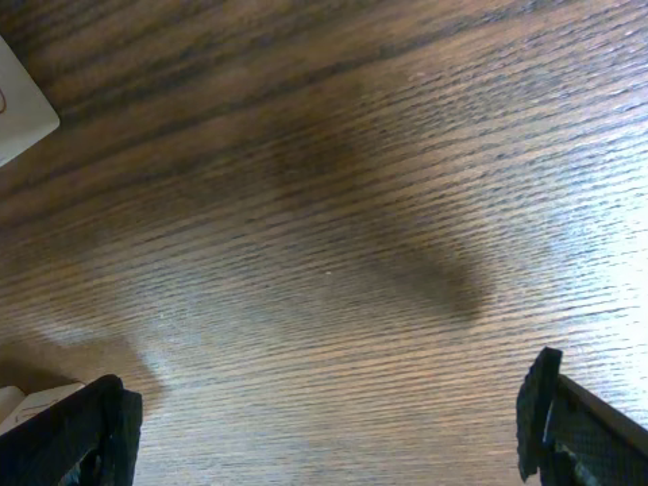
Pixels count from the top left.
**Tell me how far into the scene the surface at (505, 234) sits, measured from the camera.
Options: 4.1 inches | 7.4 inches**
4.1 inches

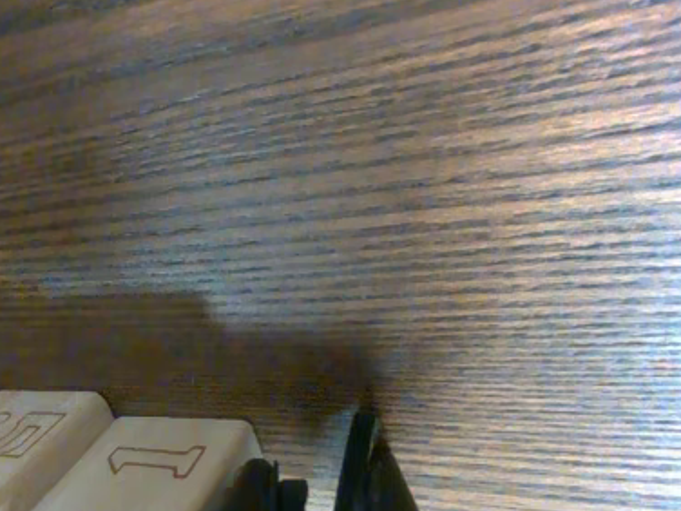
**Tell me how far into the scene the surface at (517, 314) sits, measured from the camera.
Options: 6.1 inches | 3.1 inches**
3.1 inches

